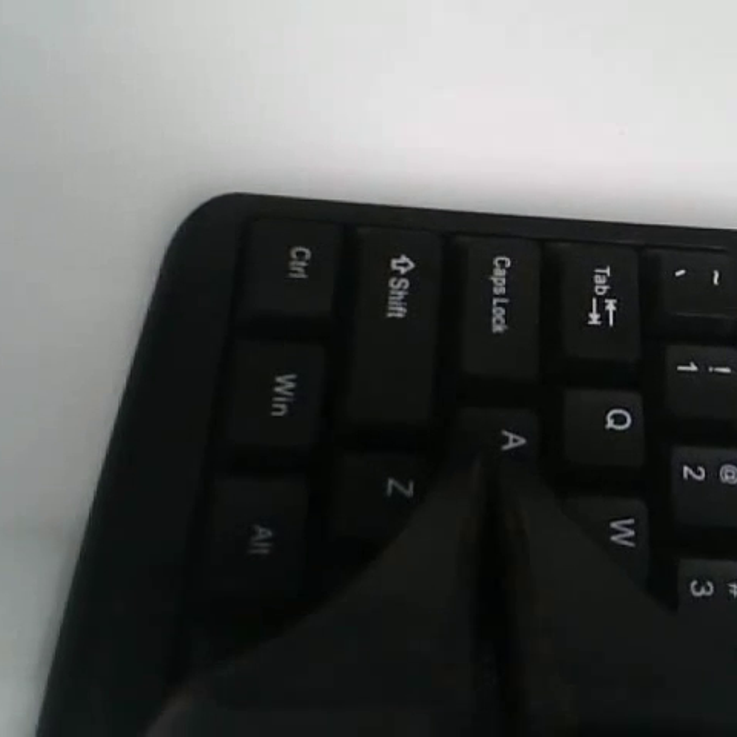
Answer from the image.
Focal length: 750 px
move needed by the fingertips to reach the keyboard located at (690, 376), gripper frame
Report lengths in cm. 3.7 centimetres right, then 1.9 centimetres up, then 2.6 centimetres forward
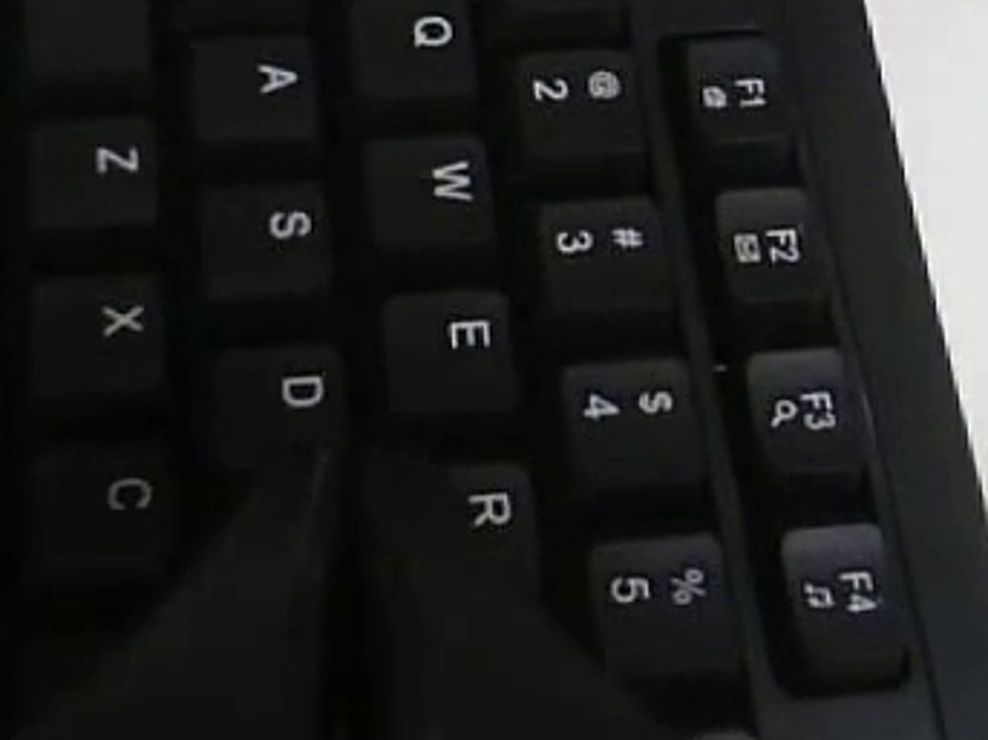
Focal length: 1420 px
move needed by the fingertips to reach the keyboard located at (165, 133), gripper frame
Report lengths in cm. 2.0 centimetres left, then 2.6 centimetres up, then 5.7 centimetres forward
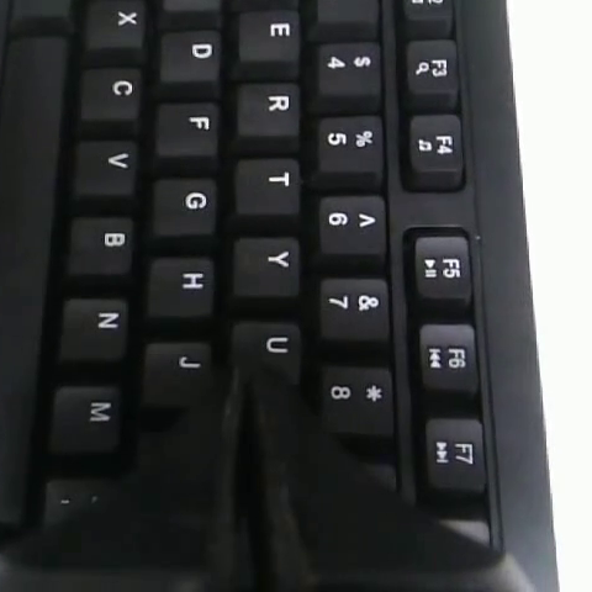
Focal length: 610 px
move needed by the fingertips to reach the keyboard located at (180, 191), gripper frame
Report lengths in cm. 1.4 centimetres left, then 4.2 centimetres up, then 3.7 centimetres forward
